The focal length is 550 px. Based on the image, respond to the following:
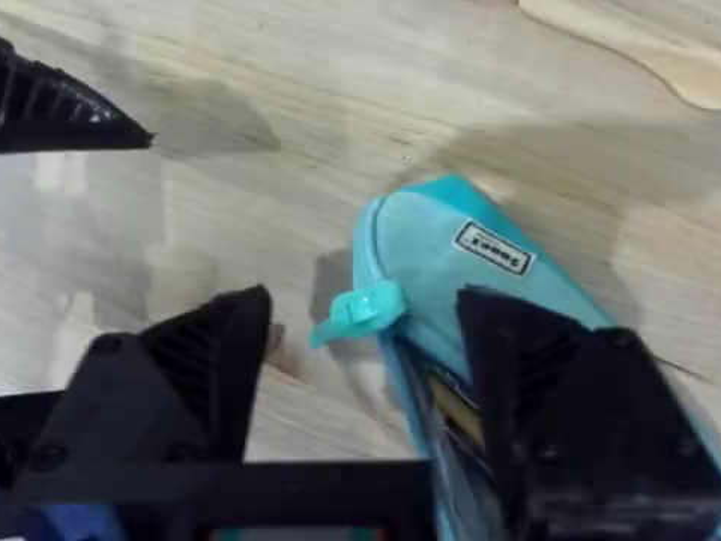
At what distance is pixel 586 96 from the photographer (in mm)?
266

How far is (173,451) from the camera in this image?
0.372 feet

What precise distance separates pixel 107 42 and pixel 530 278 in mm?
279

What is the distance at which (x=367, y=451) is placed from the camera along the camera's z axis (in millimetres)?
312

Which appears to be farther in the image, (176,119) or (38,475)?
(176,119)

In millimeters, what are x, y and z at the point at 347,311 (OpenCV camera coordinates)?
(-5, 15, 199)

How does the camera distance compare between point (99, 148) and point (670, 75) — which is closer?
point (99, 148)

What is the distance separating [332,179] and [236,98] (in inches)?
2.88

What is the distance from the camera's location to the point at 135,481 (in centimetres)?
10.2

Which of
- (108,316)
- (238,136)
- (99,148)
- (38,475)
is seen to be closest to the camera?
(38,475)

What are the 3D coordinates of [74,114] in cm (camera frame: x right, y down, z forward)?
(-9.8, -5.3, 18.7)

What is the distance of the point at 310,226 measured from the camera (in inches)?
12.08

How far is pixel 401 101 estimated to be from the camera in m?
0.287

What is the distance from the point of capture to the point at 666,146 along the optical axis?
26.0 cm

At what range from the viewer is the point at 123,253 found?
337mm

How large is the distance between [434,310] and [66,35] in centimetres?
28.5

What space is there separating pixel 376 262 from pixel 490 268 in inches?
1.96
